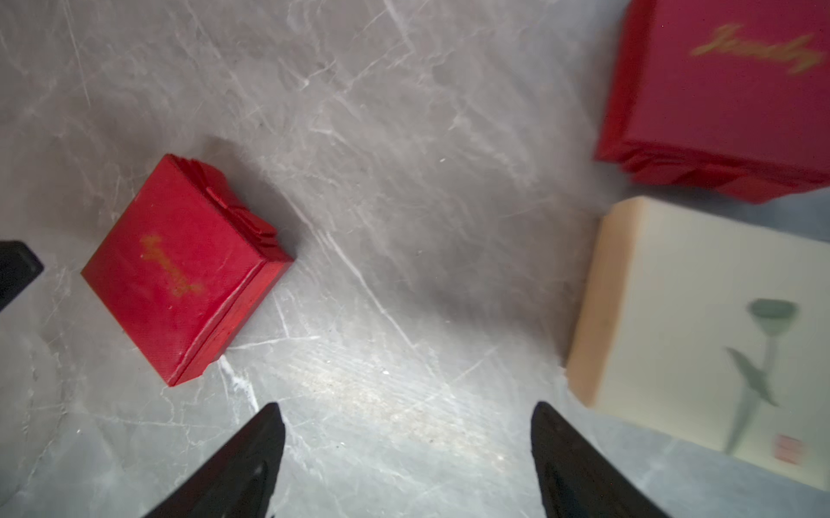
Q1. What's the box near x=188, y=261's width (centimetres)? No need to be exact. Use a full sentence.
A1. To grasp the box near x=188, y=261, the gripper must open about 9 cm.

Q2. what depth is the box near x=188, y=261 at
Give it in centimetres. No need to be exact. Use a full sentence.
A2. The box near x=188, y=261 has a depth from the camera of 16 cm.

